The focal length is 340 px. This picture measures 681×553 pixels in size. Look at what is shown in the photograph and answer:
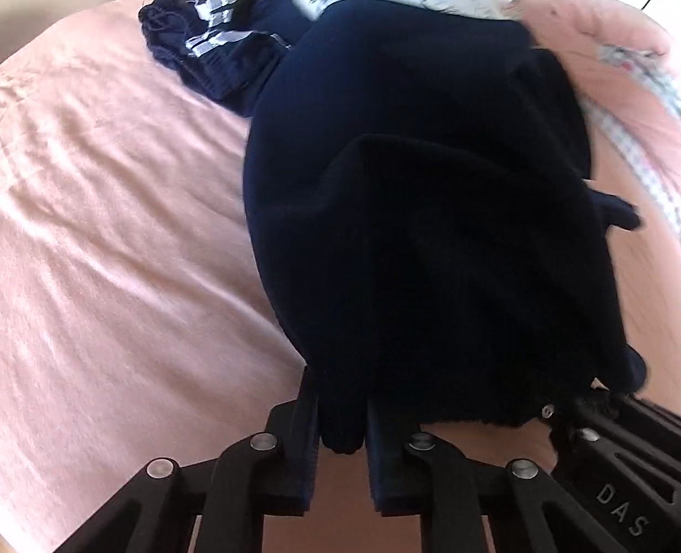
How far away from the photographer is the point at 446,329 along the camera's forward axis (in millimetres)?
130

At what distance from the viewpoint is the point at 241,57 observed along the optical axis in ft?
0.734

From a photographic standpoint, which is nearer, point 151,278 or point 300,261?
point 300,261

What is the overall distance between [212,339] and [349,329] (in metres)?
0.084

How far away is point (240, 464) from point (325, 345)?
5.0 centimetres

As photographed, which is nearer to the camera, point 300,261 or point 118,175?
point 300,261

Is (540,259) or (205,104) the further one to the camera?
(205,104)

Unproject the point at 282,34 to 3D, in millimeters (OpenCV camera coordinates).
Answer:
(-48, -202, 231)

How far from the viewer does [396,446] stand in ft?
0.251

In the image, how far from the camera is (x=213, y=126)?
222 millimetres

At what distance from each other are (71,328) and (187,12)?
278 millimetres

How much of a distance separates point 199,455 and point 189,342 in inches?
2.20

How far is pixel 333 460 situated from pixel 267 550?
2.28 inches

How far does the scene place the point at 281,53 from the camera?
23.1 centimetres

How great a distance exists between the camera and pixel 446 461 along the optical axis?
0.223 feet

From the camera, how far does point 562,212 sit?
121mm

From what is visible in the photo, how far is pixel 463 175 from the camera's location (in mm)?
124

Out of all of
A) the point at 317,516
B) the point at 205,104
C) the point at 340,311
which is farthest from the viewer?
the point at 205,104

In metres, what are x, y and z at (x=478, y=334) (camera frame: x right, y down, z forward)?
(0.059, 0.024, 0.136)

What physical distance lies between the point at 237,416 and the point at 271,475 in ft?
0.283

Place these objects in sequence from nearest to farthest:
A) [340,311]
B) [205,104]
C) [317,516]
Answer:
[340,311] → [317,516] → [205,104]

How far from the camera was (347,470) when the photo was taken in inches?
5.86

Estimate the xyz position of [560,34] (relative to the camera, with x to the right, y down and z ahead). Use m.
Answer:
(0.438, -0.488, 0.445)
